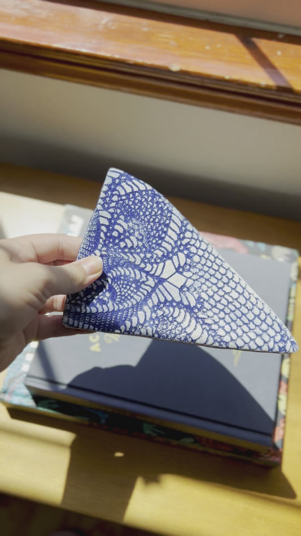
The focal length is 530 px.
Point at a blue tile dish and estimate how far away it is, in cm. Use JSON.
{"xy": [166, 278], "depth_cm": 35.1}
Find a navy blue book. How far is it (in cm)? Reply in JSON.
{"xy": [180, 376], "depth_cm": 42.2}
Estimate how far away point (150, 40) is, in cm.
43.4
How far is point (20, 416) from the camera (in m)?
0.439
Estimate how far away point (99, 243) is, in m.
0.351
